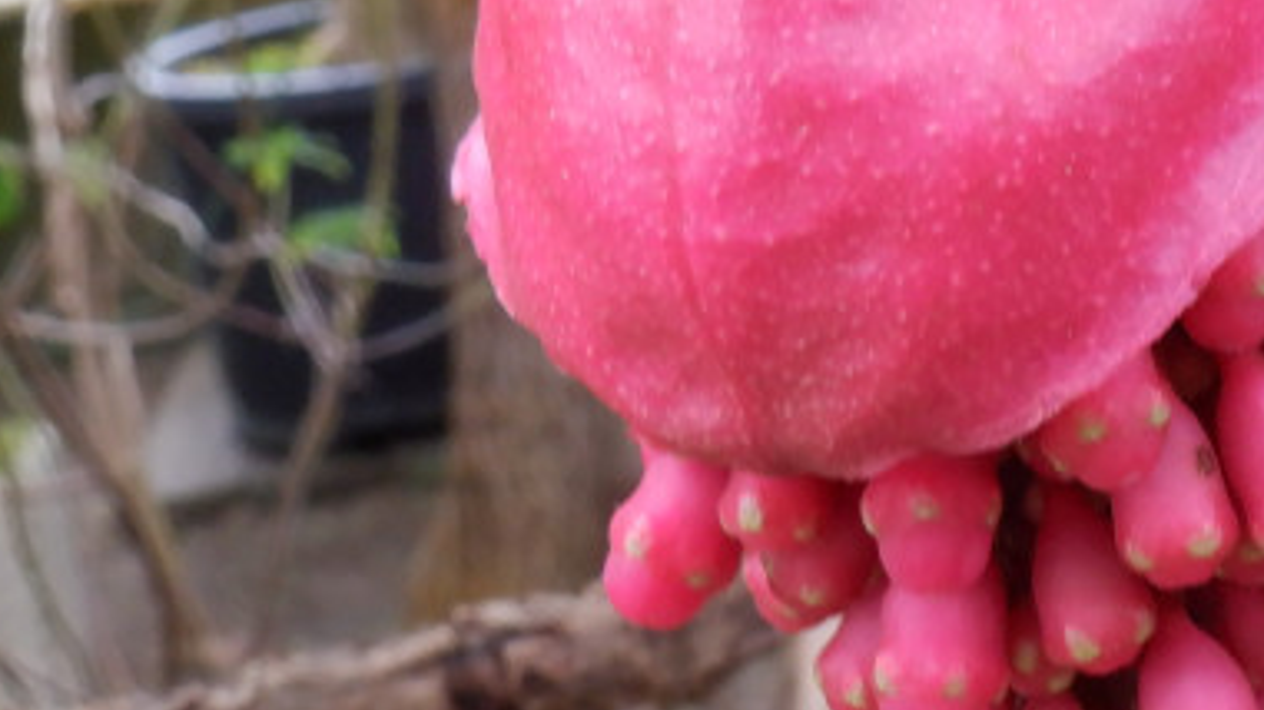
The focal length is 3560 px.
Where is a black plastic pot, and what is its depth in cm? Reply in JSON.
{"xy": [346, 124], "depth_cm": 256.2}
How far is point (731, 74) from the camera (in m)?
0.72
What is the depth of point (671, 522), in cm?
78.3
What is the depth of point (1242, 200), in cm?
73.5
